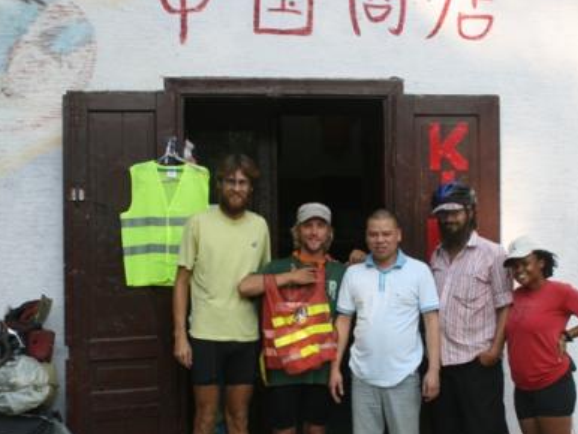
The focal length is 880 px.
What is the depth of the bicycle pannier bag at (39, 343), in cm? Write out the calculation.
Edges: (40, 328), (40, 362)
Actual span ≈ 18.6 cm
Span in the image = 362 − 328 = 34 px
Depth = focal length × actual span / span in the image = 880 × 18.6 / 34 = 481.4 cm
